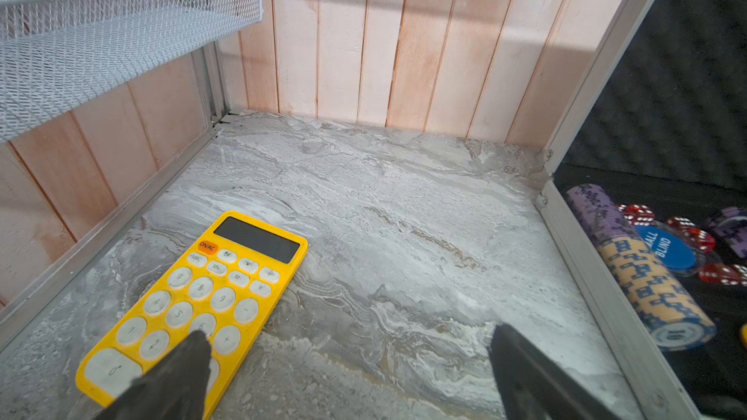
Prompt: The yellow calculator at (198, 297) left of the gripper?
A) Yes
B) No
Response: A) Yes

Prompt: how far forward must the claw go to be level with the yellow calculator at (198, 297)
A) 15.0 cm
B) 8.1 cm
Response: B) 8.1 cm

